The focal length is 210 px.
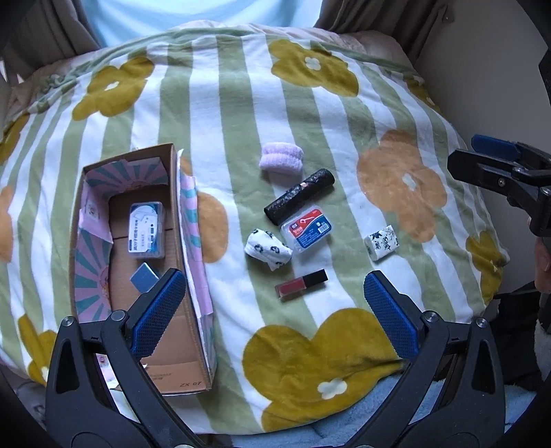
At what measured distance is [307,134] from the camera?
424mm

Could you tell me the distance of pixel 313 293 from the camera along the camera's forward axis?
12.53 inches

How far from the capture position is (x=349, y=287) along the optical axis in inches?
12.64

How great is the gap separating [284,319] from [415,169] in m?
0.461

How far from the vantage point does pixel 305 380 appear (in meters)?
0.237

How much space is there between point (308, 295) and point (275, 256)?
0.084 meters

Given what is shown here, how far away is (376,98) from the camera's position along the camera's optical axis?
0.463 m

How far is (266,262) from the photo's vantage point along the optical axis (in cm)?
33.2

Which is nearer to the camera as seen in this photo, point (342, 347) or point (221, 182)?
point (342, 347)

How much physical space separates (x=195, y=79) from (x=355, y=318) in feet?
1.866

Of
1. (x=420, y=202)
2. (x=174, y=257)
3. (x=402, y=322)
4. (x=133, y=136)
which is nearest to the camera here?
(x=402, y=322)

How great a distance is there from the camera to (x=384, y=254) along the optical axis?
0.347 meters

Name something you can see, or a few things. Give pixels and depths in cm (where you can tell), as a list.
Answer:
- cardboard box (188, 381): 16.8 cm
- clear floss-pick case (307, 229)

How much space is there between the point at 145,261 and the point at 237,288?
6.09 inches

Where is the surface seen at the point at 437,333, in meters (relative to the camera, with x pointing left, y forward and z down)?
(-0.059, 0.051, 0.044)

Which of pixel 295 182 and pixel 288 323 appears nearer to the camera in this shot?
pixel 288 323

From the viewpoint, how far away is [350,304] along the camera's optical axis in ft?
0.977

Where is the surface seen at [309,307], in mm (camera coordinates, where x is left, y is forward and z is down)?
(-50, 300, 148)
